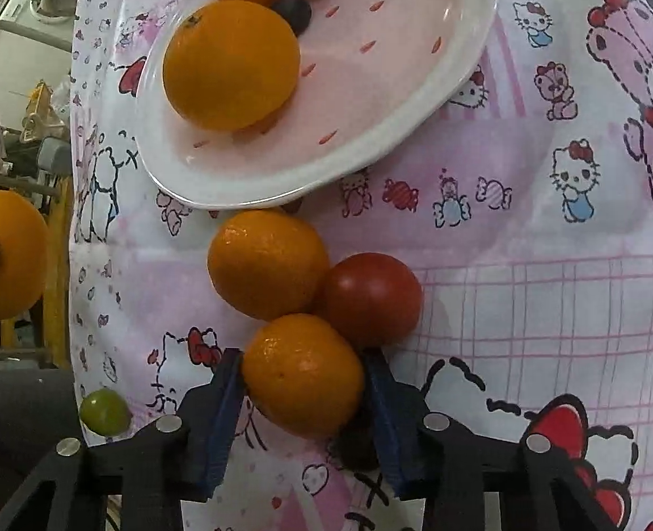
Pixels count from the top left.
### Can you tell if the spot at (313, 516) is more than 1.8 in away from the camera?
yes

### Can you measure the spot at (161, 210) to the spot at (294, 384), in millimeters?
It comes to 130 mm.

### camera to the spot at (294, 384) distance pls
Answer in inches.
It's about 3.7 in away.

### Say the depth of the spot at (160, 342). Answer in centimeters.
The camera is 16.4 cm from the spot at (160, 342).

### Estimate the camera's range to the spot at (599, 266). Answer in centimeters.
8.0 cm or so.

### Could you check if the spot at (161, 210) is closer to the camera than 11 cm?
no

